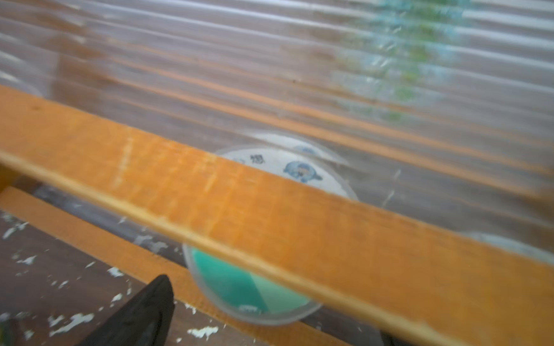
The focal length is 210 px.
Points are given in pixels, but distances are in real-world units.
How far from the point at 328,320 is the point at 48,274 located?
24.9 cm

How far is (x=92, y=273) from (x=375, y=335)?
242mm

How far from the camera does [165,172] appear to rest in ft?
0.159

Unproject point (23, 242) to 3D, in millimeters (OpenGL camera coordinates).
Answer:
(-246, -63, -199)

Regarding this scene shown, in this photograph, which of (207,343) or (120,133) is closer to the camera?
(120,133)

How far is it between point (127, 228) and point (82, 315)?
7.0cm

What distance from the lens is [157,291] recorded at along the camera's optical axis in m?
0.084

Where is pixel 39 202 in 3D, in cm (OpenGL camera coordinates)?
(-22.2, -2.6, -19.1)

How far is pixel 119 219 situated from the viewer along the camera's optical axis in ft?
0.663

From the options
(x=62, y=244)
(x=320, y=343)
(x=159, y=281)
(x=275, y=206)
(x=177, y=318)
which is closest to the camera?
(x=275, y=206)

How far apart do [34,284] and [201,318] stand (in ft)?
0.515

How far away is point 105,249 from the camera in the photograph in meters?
0.172

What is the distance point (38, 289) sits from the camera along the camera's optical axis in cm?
18.3

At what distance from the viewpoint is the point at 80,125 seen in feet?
0.181

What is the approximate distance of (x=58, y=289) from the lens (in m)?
0.182

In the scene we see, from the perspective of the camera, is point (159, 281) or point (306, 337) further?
point (306, 337)

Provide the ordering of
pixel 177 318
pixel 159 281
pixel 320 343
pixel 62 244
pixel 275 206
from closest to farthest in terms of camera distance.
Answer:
pixel 275 206, pixel 159 281, pixel 320 343, pixel 177 318, pixel 62 244

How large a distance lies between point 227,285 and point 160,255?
0.113m

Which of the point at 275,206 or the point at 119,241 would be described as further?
the point at 119,241

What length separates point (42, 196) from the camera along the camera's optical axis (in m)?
0.203

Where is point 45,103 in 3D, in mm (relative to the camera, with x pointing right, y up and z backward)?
(-67, 19, -59)

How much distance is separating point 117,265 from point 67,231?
0.195ft

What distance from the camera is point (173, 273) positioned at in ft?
0.539
